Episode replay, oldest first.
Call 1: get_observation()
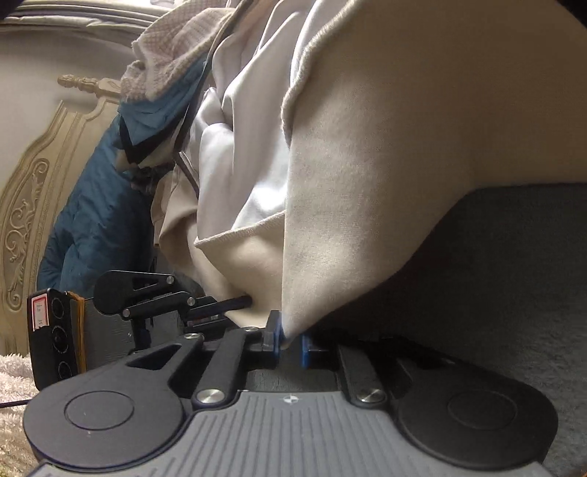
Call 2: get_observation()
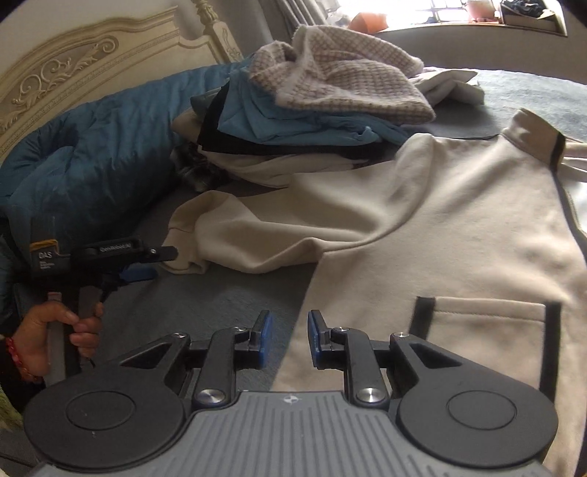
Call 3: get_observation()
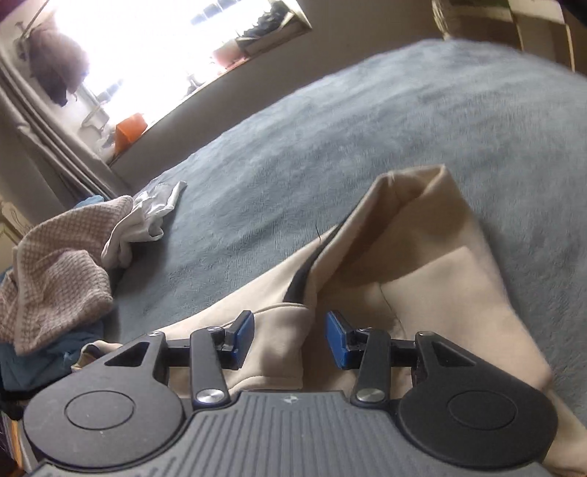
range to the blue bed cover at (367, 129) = 0.34 m
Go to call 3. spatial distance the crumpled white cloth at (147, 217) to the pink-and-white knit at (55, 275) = 0.23 m
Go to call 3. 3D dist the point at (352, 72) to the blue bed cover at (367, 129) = 0.34 m
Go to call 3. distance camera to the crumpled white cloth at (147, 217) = 0.44 m
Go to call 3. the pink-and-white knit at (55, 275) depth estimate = 0.37 m
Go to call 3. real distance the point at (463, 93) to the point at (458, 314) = 0.35 m
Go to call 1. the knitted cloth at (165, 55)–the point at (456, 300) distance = 0.67 m
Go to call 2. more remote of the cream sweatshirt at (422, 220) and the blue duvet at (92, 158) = the blue duvet
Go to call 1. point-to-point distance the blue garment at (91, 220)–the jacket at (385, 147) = 0.84 m
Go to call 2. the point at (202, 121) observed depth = 0.49 m
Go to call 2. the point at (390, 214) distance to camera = 0.26 m
